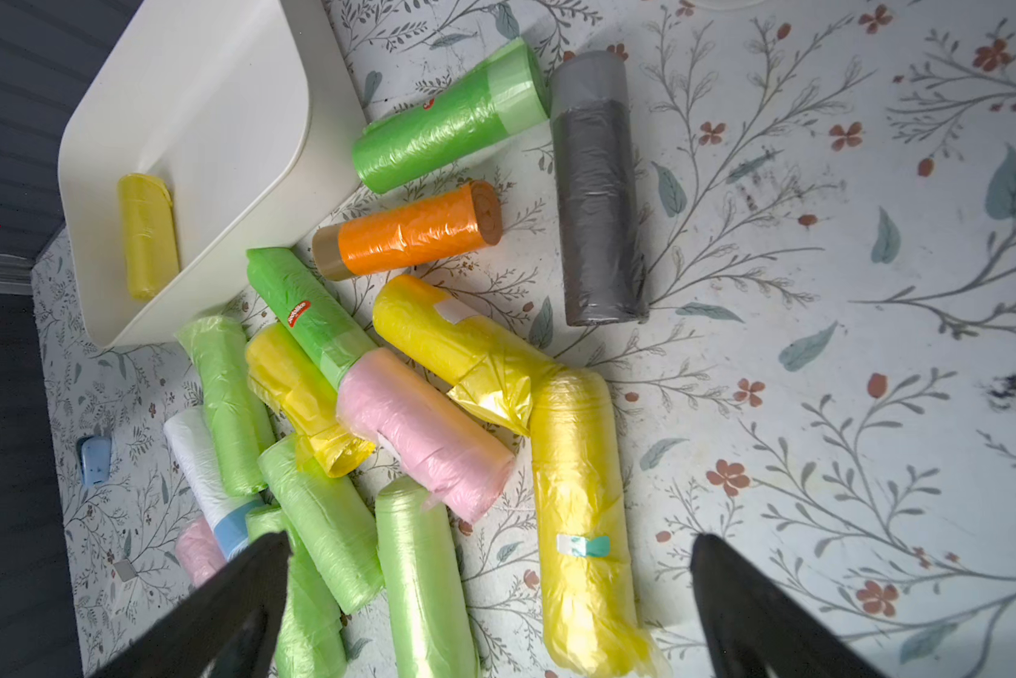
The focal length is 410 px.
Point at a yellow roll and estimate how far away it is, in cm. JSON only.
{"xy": [287, 381], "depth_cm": 32.7}
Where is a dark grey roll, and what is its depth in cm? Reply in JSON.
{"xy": [602, 258], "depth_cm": 22.7}
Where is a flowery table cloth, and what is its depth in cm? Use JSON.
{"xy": [852, 389], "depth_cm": 20.9}
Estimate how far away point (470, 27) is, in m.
0.317
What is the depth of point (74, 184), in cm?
45.8
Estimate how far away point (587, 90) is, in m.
0.235
